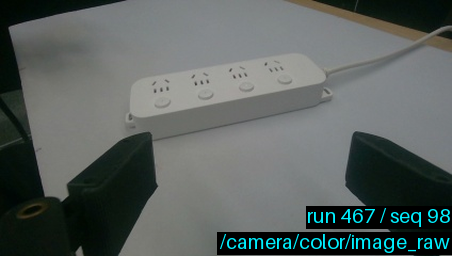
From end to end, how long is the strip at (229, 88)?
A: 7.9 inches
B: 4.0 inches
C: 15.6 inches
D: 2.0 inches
A
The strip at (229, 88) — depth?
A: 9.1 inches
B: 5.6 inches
A
